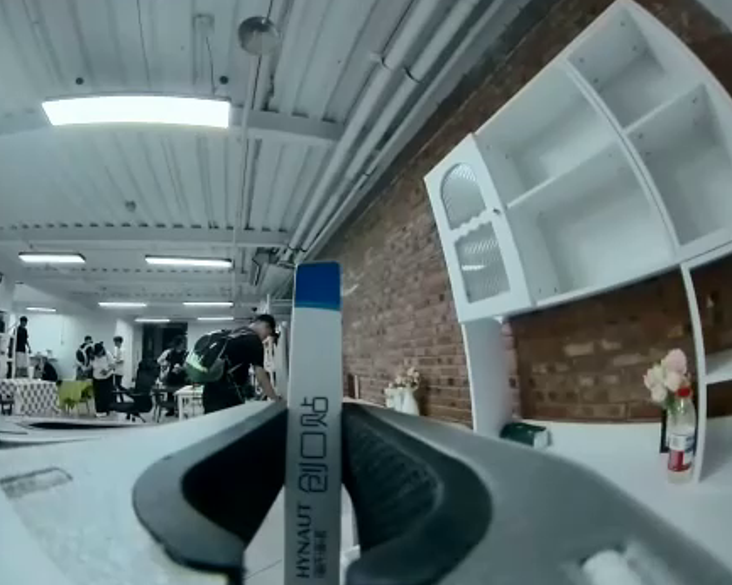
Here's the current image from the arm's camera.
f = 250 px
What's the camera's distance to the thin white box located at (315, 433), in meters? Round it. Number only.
0.1
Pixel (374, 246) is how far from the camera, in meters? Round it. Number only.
2.1
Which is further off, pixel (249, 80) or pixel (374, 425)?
pixel (249, 80)
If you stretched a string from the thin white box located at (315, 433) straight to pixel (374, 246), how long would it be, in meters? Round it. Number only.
2.1
